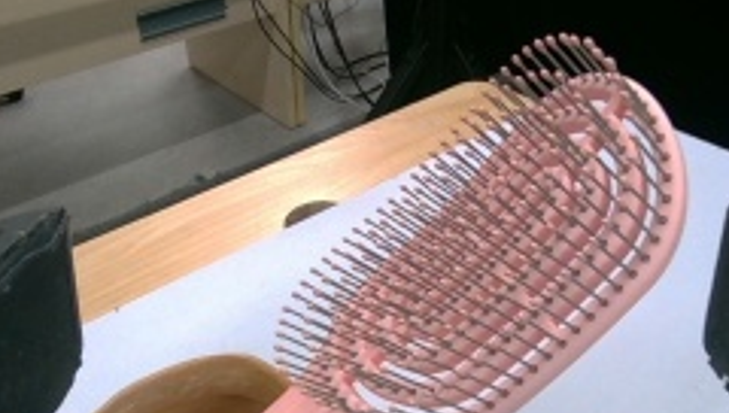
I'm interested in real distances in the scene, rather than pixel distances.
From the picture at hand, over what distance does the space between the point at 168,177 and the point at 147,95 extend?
472 millimetres

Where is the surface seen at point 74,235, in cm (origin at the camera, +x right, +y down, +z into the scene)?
(-64.0, 6.3, 141.3)

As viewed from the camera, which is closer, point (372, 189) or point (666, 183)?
point (666, 183)

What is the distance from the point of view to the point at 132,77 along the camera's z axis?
205.0 centimetres

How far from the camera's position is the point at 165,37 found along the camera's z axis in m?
1.428

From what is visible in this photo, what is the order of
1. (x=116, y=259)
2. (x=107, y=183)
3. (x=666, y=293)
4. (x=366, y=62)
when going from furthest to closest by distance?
(x=366, y=62) > (x=107, y=183) > (x=116, y=259) > (x=666, y=293)

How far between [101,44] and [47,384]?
140.6 centimetres

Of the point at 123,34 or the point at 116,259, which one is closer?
the point at 116,259

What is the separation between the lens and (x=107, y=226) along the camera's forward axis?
1.446 m

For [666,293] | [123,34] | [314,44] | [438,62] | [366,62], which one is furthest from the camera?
[366,62]

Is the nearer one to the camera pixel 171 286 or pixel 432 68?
pixel 171 286

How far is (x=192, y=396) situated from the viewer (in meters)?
0.222

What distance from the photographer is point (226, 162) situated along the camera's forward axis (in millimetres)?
1643

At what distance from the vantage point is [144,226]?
442 mm

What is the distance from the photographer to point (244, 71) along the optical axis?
1.821 meters

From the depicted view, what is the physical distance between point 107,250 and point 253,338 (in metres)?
0.145

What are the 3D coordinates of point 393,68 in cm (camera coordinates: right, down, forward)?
(6.6, -32.9, 156.7)

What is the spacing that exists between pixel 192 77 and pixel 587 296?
6.610ft

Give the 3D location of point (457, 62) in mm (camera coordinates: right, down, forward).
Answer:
(206, -326, 1497)

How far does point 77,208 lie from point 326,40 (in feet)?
2.503

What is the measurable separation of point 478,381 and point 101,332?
232mm

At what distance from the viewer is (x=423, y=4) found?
1404mm

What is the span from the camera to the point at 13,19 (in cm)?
120.6
